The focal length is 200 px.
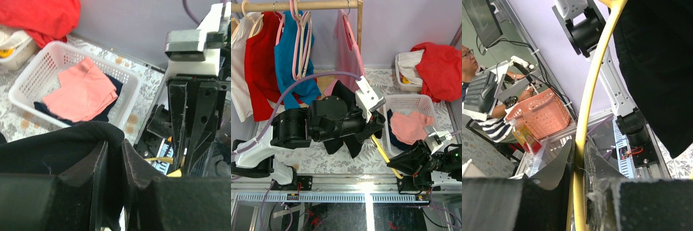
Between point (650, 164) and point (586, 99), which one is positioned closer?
point (586, 99)

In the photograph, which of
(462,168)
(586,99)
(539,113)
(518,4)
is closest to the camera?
(586,99)

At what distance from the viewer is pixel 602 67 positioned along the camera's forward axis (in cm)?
49.3

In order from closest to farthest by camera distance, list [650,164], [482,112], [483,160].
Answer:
[650,164] < [482,112] < [483,160]

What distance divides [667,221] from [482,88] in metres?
0.75

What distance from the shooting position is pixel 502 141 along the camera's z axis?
177.9 centimetres

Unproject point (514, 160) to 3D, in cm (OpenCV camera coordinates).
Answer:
(-82.2, 58.2, 262.5)

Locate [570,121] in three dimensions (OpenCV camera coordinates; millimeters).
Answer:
(-38, 30, 1027)

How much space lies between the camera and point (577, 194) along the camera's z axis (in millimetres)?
124

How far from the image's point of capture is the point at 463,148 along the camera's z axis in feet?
7.10

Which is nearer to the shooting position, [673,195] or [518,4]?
[673,195]

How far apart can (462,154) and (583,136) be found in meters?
2.35

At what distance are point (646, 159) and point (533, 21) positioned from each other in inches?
25.05

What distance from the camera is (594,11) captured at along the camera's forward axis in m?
0.45

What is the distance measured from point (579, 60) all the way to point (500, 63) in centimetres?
31.9

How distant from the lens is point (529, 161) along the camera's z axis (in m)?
0.90

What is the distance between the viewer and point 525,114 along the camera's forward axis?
925mm

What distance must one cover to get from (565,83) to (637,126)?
0.43 metres

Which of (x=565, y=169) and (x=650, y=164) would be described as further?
(x=650, y=164)

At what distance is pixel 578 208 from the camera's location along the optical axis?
12.2 centimetres

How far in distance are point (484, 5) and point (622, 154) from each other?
637 mm

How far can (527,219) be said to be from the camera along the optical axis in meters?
0.04

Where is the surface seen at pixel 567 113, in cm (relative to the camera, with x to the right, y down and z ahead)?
(-5.0, -0.9, 102.0)
